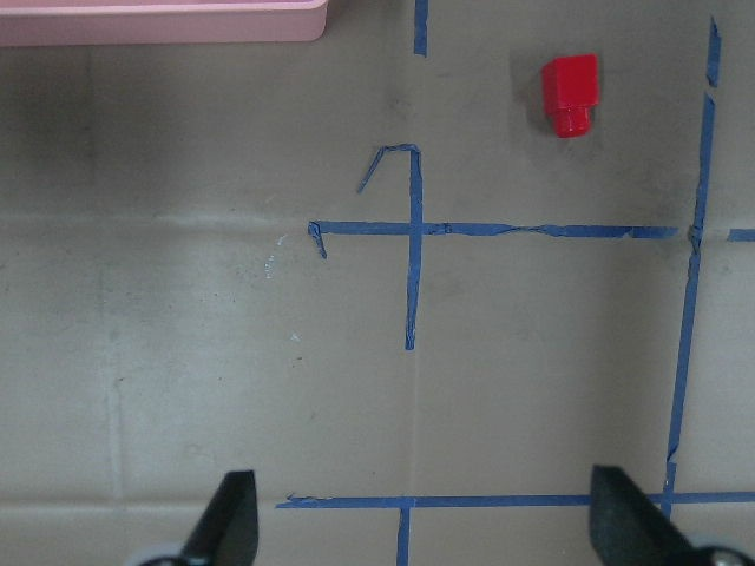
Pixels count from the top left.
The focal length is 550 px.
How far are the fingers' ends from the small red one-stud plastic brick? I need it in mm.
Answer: 340 millimeters
